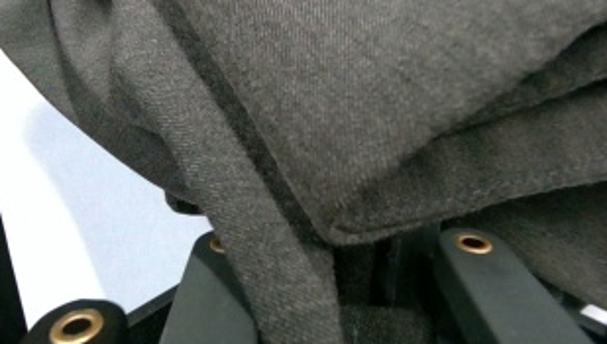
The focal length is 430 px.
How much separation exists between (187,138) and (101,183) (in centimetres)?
13.2

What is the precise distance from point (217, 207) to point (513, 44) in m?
0.05

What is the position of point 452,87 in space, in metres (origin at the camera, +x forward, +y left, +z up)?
(0.059, -0.021, 0.012)

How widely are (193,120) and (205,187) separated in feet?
0.04

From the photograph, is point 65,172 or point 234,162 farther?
point 65,172

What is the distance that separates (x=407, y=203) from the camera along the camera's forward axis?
66 mm

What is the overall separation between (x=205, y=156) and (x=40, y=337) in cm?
3.3

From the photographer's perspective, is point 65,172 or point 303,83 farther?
point 65,172

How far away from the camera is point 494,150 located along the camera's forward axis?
7.0cm

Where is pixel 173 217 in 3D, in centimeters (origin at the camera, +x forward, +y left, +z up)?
(17.5, 5.3, -1.8)

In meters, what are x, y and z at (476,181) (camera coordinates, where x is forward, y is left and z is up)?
(0.068, -0.027, -0.001)

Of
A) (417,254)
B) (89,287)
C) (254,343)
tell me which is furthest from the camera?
(89,287)

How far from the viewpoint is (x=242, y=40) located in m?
0.07

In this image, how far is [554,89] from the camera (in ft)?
0.23

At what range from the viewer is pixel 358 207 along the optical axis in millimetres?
65

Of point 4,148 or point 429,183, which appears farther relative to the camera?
point 4,148

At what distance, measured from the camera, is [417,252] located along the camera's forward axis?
7.8 cm

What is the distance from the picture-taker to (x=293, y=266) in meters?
0.06

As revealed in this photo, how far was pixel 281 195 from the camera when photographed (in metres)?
0.07

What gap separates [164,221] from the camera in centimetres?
17.3

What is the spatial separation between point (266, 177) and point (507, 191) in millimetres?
38

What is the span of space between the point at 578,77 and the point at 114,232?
0.16 meters

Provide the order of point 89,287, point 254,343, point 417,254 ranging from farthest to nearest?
point 89,287 → point 417,254 → point 254,343
